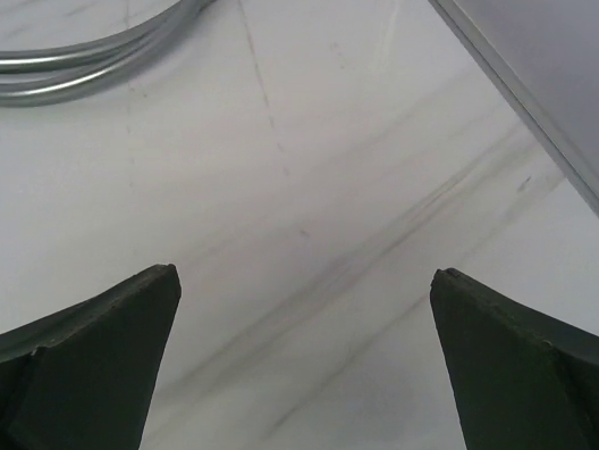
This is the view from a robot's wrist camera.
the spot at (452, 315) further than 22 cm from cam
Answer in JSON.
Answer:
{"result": false}
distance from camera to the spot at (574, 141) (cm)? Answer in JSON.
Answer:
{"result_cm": 30.7}
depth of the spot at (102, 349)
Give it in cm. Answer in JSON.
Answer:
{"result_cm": 9.7}
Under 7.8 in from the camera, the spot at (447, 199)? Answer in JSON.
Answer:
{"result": false}
